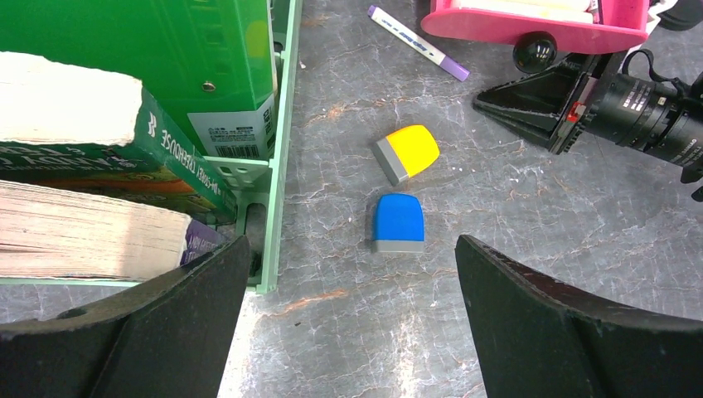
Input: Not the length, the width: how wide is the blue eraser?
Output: About 43 millimetres.
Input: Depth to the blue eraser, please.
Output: About 309 millimetres.
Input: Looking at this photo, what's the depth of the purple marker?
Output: About 366 millimetres.
